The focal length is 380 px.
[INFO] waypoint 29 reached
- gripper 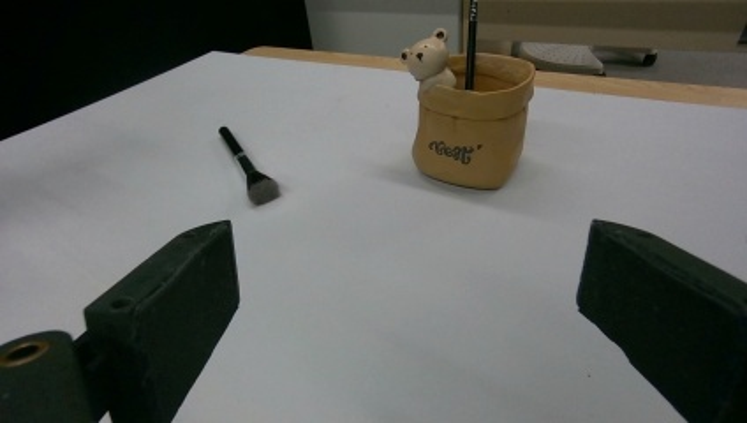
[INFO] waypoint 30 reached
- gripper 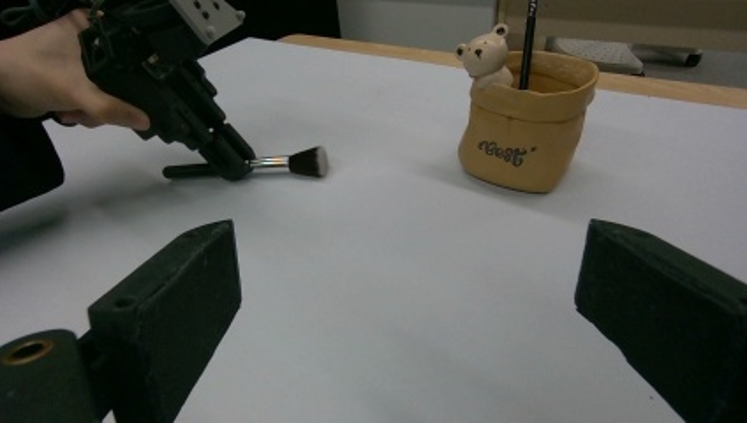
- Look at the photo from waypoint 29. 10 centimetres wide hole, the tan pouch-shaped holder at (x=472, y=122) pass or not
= Yes.
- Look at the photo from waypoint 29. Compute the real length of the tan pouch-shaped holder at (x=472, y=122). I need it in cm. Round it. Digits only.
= 10
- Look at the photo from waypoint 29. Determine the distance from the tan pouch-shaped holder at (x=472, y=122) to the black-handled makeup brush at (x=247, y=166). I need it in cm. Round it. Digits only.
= 19
